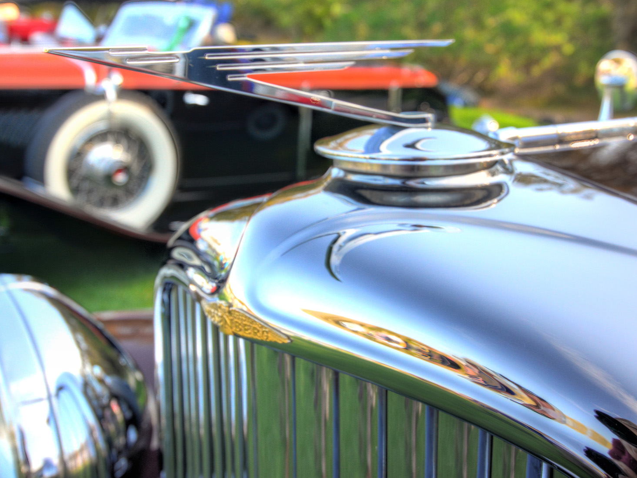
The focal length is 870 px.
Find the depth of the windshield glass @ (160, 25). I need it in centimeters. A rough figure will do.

About 426 centimeters

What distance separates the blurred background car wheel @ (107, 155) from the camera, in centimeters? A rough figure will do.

About 409 centimeters

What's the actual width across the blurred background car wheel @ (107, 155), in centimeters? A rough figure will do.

About 71 centimeters

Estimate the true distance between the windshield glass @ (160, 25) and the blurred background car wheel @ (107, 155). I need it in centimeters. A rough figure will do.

About 70 centimeters

